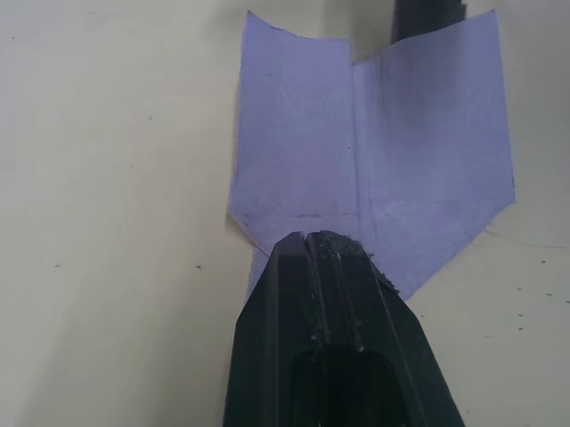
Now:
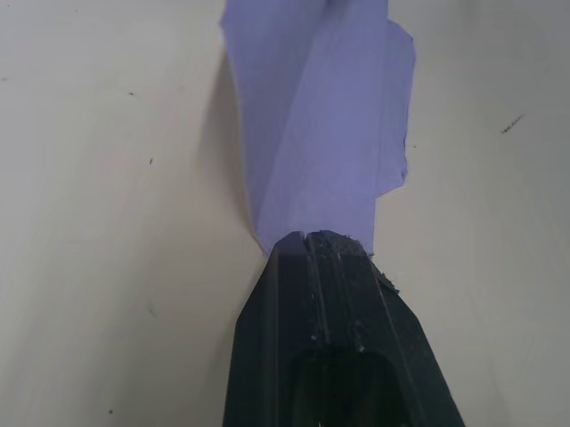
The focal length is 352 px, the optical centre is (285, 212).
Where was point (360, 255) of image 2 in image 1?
on the gripper
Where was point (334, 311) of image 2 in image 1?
on the gripper
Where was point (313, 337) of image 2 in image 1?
on the gripper
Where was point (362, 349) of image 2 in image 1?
on the gripper
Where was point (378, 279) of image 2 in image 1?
on the gripper
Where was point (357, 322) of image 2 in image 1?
on the gripper
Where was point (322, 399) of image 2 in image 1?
on the gripper
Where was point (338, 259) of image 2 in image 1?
on the gripper
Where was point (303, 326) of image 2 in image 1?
on the gripper
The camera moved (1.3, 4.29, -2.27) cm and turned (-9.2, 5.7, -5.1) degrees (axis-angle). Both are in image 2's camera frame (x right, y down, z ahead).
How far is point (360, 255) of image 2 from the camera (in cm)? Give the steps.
Match in image 1: it moves with the camera, so can't triangulate
Depth by eye ≈ 7.3 cm
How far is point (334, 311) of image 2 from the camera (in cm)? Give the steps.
Match in image 1: it moves with the camera, so can't triangulate
Depth by eye ≈ 6.0 cm
